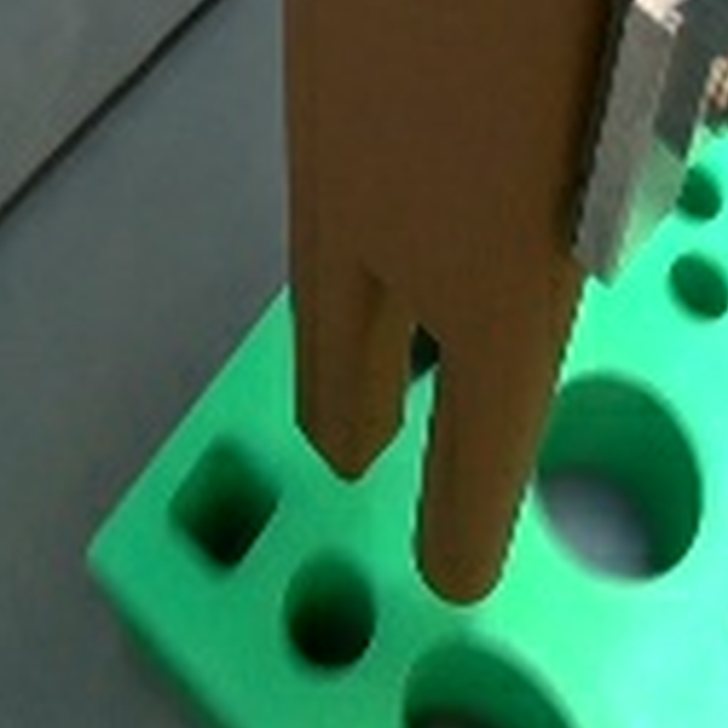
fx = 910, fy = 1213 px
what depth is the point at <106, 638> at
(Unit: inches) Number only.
12.0

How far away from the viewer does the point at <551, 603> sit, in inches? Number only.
10.1

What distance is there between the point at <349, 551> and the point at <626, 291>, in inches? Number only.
4.5

